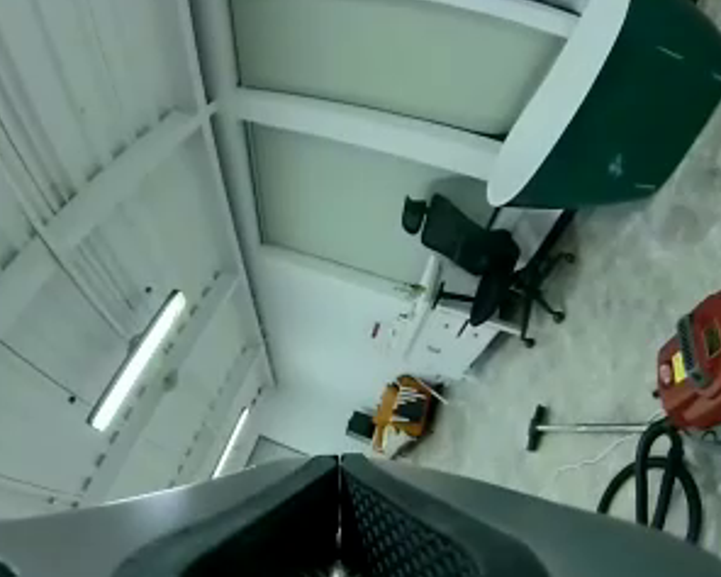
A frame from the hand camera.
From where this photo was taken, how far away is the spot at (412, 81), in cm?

approx. 215.8 cm

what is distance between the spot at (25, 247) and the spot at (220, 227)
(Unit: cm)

approx. 197.8 cm

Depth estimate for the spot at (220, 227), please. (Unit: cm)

approx. 340.6 cm

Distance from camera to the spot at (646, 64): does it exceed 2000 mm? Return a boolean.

false

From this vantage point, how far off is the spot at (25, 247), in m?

approx. 1.508 m

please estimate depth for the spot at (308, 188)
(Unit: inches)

approx. 122.4 in

